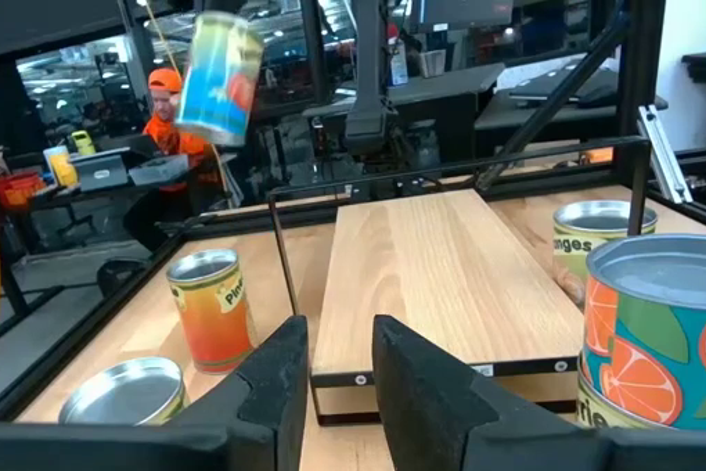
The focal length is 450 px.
| fingertips → the grey lid near x=123, y=396 | 0.20 metres. |
| fingertips → the can near x=204, y=274 | 0.31 metres. |
